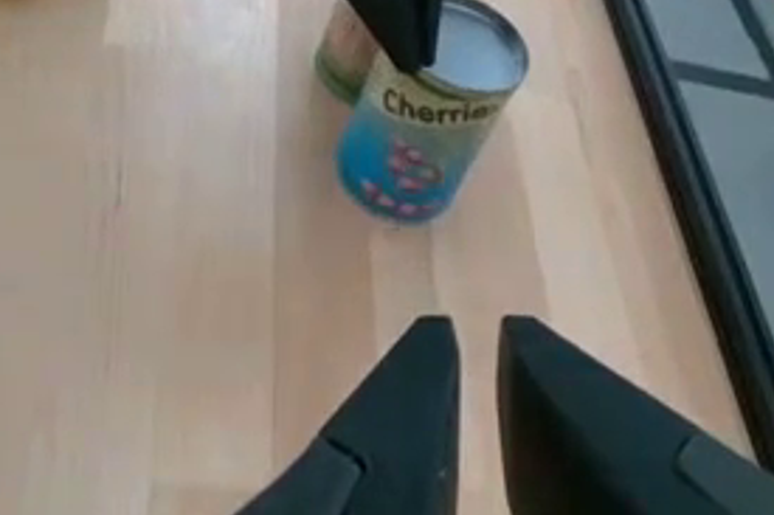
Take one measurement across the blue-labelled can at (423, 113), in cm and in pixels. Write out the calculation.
Physical size ≈ 11.7 cm
Endpoints: (367, 209), (487, 6)
Size in the image = √((487 - 367)² + (209 - 6)²) = 236 px
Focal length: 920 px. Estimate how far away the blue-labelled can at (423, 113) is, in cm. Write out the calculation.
Distance from the camera = focal length × physical size / size in the image = 920 × 11.7 / 236 = 45.6 cm
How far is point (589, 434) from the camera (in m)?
0.07
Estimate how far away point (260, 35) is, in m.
0.53
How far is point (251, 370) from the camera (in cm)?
39.0
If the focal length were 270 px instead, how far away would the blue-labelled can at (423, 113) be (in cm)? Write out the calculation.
Distance from the camera = focal length × physical size / size in the image = 270 × 11.7 / 236 = 13.4 cm
